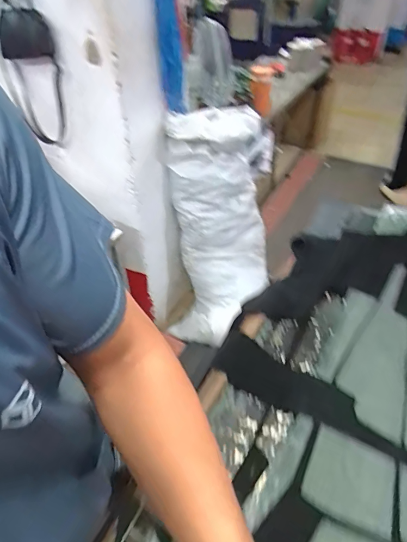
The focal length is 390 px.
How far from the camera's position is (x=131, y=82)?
1287mm

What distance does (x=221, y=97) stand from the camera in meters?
1.900

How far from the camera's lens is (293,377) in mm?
613

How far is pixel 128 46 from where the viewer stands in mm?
1212

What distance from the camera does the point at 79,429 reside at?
326 mm

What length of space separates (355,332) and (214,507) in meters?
0.450

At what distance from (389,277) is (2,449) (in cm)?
72.2

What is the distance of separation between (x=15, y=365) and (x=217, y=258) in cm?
163.9

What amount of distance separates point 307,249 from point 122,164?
36.13 inches

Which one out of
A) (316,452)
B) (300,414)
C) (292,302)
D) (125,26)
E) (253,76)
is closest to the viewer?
(316,452)

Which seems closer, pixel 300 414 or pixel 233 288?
pixel 300 414

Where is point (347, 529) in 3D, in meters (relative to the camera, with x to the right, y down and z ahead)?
(0.161, 0.289, 0.440)

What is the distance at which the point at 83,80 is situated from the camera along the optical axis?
4.290 feet

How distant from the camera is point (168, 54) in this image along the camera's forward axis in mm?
1515

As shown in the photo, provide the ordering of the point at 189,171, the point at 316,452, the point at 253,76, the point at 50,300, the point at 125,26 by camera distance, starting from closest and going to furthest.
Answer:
the point at 50,300, the point at 316,452, the point at 125,26, the point at 189,171, the point at 253,76

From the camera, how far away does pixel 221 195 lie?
1657 millimetres

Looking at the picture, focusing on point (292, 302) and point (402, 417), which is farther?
point (292, 302)

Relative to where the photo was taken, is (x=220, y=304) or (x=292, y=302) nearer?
(x=292, y=302)

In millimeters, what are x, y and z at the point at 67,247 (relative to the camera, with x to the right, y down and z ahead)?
(-95, -16, 275)

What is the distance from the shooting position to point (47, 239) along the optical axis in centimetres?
26.0

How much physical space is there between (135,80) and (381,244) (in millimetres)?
927

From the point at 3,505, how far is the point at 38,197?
0.193 m

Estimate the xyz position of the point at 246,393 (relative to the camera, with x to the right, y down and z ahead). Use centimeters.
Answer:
(6.5, 18.6, 59.9)
